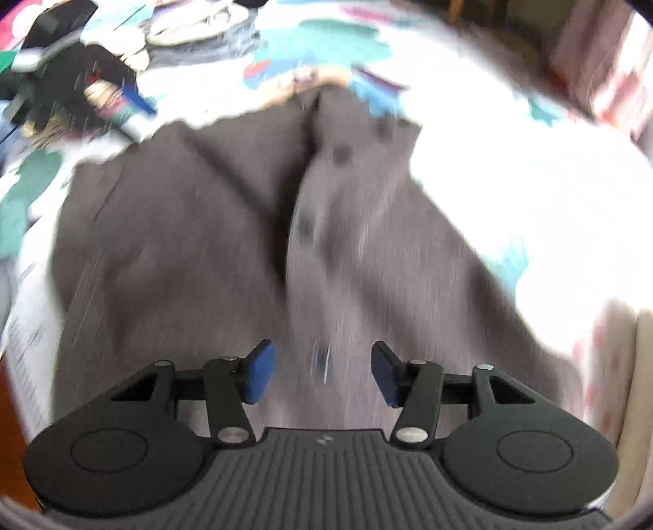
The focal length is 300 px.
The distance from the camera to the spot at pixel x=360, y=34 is 579 mm.
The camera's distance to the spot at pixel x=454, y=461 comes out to 46 mm.
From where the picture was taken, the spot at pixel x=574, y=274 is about 314 mm away.
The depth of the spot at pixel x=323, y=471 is 47 mm.
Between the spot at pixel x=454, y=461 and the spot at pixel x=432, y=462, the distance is 4 mm.
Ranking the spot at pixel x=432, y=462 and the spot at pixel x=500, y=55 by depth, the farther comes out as the spot at pixel x=500, y=55.
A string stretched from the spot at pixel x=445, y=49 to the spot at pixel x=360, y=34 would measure 228 mm.
